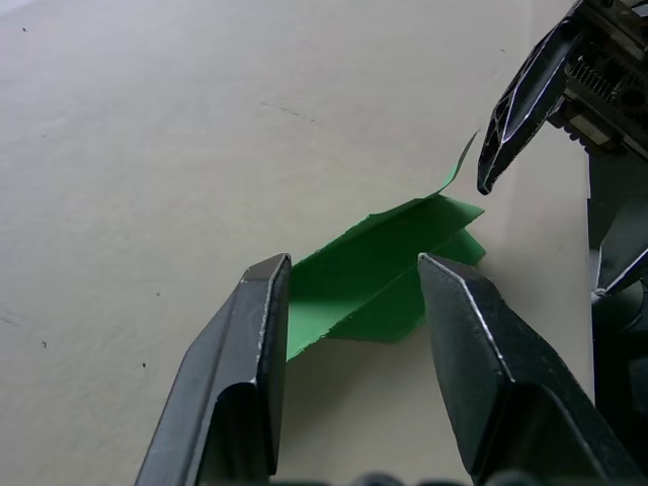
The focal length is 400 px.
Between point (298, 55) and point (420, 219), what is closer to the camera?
point (420, 219)

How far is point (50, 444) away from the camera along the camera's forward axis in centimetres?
11.5

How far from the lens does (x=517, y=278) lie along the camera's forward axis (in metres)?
0.190

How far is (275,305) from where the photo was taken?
7.1 cm

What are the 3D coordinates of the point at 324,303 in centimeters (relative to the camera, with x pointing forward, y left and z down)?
(15.3, 0.0, 2.4)

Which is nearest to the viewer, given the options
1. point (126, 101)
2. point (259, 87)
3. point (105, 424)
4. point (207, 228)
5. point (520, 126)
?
point (105, 424)

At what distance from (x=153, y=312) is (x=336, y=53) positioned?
0.201m

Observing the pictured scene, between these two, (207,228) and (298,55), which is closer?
(207,228)

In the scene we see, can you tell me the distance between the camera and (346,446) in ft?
0.407

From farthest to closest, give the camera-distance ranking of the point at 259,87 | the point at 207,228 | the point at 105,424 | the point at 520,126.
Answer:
the point at 259,87, the point at 207,228, the point at 520,126, the point at 105,424

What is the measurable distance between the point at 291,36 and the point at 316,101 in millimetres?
59

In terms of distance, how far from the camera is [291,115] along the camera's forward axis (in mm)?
222

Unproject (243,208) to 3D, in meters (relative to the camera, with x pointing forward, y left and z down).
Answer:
(0.180, 0.036, -0.015)

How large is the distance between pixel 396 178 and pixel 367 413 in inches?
4.96

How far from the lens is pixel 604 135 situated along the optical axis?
16.0 centimetres

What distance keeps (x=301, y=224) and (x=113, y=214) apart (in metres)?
0.078

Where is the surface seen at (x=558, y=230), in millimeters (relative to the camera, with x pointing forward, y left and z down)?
(214, -127, -6)

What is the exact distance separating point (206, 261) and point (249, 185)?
0.046 m

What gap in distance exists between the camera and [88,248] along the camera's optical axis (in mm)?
152

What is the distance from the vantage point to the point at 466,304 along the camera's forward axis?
72mm

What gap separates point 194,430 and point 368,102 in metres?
0.224

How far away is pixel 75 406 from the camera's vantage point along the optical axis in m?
0.122

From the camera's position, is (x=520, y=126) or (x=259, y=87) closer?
(x=520, y=126)
